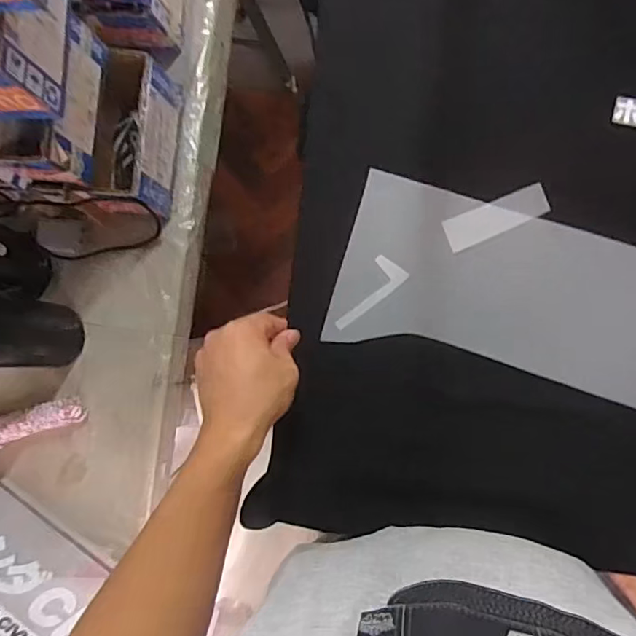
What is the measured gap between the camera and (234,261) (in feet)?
4.932

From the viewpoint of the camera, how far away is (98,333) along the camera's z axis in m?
0.695

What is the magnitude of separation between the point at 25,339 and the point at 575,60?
67.9 centimetres

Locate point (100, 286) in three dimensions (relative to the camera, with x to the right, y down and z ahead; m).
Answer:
(-0.259, -0.033, 0.697)

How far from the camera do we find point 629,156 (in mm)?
439

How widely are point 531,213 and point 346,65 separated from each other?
208 millimetres

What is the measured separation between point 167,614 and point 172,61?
61.9 cm

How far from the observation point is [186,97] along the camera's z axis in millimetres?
704

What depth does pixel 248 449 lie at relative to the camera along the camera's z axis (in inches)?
15.57

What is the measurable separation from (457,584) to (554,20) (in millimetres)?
470

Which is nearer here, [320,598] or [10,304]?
[320,598]

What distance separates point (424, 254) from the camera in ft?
1.555

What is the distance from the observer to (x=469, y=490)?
458 millimetres

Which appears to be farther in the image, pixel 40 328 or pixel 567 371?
pixel 40 328

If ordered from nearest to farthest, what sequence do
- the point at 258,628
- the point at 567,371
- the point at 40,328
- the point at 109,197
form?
the point at 258,628, the point at 567,371, the point at 109,197, the point at 40,328

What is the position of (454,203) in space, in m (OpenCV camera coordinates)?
(0.126, -0.100, 0.470)

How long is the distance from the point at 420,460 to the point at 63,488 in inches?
18.36

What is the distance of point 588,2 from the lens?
0.455 meters

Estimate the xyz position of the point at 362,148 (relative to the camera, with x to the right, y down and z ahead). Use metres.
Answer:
(0.045, -0.151, 0.492)

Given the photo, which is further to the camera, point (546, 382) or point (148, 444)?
point (148, 444)

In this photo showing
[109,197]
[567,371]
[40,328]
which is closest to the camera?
[567,371]

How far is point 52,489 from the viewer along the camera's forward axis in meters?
0.686

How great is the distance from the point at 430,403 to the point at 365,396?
0.200 feet
